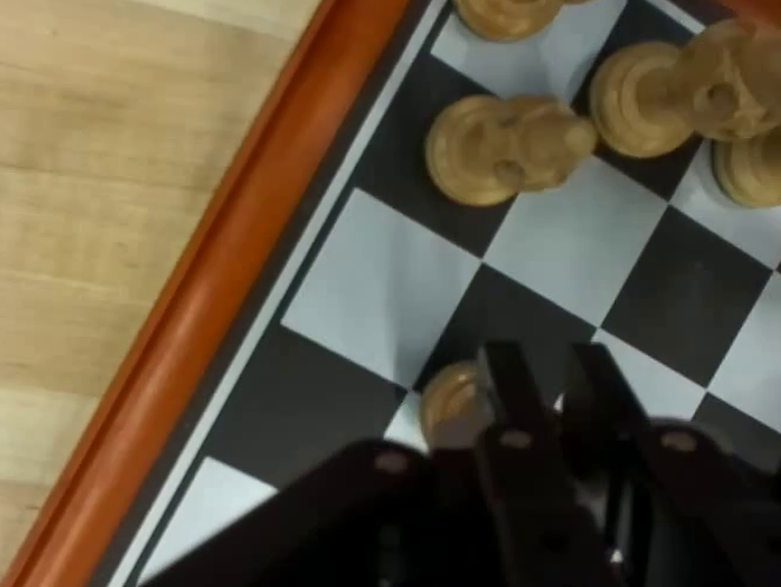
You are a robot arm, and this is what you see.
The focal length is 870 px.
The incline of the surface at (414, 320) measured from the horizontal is 1 degree.
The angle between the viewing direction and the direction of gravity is 13 degrees.
